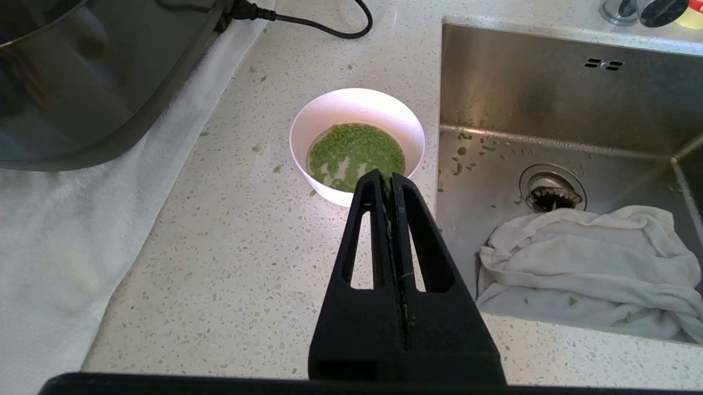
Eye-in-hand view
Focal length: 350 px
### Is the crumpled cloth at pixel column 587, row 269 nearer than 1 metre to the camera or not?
yes

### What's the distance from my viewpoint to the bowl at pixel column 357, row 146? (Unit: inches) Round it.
14 inches or so.

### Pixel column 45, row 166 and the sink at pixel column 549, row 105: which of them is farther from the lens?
the sink at pixel column 549, row 105

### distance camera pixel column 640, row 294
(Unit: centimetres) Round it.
I'd say 52 centimetres.

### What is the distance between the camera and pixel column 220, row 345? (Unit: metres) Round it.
It's about 0.27 metres away.

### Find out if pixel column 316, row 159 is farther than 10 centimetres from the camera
yes

